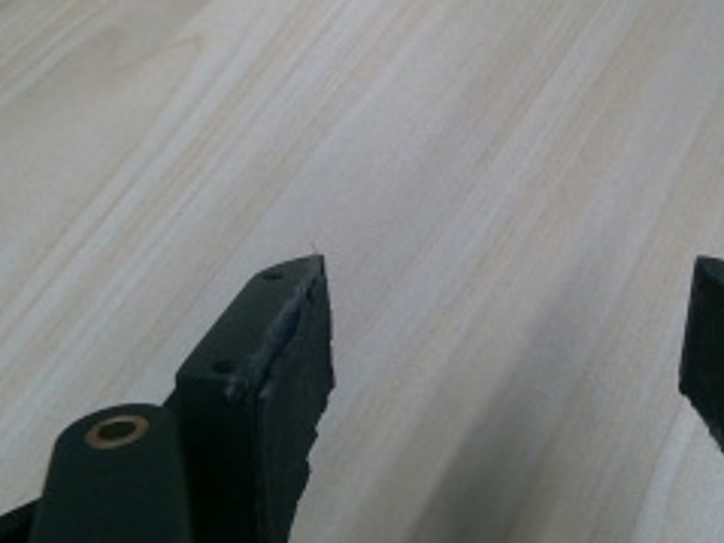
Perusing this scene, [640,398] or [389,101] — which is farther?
[389,101]

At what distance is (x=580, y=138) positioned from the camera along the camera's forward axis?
0.164 m

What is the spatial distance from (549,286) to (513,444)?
0.122 feet

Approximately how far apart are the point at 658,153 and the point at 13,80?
0.170 metres

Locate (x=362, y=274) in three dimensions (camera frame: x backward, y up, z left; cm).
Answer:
(-15.4, -0.1, -0.1)

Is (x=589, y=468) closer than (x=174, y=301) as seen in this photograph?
Yes

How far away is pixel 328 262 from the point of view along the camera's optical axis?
0.157 m

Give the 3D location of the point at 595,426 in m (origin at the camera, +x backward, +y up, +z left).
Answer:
(-0.135, -0.033, -0.050)

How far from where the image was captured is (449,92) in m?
0.173

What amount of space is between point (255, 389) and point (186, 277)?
0.092 m

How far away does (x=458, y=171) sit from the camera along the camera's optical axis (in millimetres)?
163

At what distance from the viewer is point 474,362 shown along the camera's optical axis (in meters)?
0.144

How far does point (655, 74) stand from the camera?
0.170 metres

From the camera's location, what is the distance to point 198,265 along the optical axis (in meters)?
0.159

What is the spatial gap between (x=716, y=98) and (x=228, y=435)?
15.7cm

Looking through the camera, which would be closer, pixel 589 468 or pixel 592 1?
pixel 589 468

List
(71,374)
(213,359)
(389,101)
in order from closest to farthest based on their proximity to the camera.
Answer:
(213,359)
(71,374)
(389,101)

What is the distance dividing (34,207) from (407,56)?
0.330ft

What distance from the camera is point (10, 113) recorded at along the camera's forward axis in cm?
18.1

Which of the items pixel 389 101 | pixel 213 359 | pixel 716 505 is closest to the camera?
pixel 213 359

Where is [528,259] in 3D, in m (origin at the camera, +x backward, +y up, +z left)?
(-0.152, 0.003, -0.040)

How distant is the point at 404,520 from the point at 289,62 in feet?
0.394

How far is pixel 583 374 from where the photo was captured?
140mm
